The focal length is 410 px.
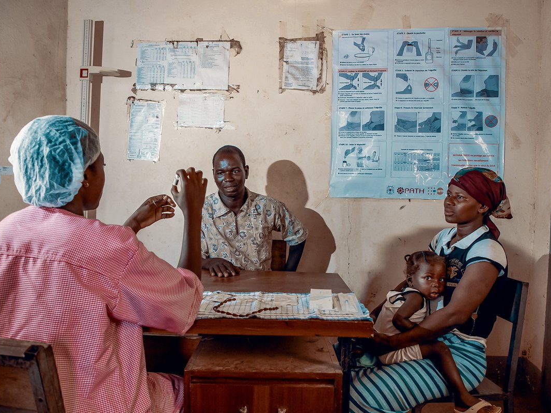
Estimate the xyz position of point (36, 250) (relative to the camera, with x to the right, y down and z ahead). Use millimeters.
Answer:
(-653, 119, 1101)

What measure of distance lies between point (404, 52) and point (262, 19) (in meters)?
1.15

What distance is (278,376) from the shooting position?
147cm

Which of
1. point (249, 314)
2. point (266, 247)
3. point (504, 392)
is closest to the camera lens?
point (249, 314)

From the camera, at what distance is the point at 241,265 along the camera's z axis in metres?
2.87

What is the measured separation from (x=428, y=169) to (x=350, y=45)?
3.79 ft

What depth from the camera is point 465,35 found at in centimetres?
315

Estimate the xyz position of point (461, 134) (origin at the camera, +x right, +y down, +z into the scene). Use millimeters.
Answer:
(1448, -561, 3182)

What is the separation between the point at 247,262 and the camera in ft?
9.46

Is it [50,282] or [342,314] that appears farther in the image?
[342,314]

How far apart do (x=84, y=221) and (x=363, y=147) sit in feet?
8.18

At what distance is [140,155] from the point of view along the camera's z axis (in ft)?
11.2

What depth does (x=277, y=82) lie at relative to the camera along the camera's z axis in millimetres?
3282

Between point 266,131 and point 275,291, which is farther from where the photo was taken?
point 266,131

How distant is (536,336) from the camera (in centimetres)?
309

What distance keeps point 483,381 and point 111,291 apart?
1731 millimetres

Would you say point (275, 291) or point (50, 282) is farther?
point (275, 291)

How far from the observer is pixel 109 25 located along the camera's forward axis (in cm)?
337

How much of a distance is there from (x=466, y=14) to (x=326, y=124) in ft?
4.41

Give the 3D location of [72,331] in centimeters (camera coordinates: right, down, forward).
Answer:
(-56, 34, 111)

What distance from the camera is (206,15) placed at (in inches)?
130

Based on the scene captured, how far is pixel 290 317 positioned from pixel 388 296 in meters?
0.84

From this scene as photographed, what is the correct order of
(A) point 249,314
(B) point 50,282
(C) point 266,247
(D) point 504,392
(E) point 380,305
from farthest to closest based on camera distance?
(C) point 266,247 > (E) point 380,305 > (D) point 504,392 > (A) point 249,314 > (B) point 50,282
